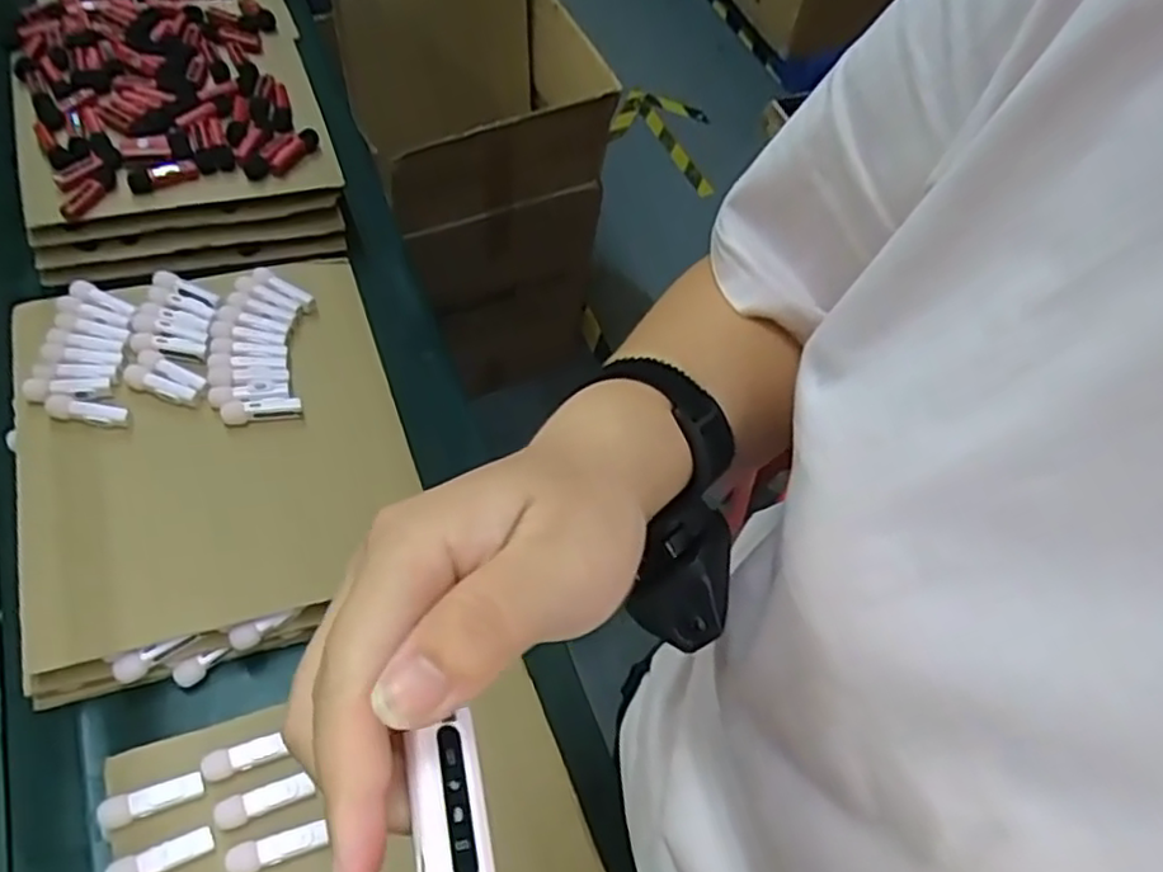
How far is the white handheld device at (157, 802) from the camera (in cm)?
52.1
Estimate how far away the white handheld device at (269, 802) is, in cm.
52.4
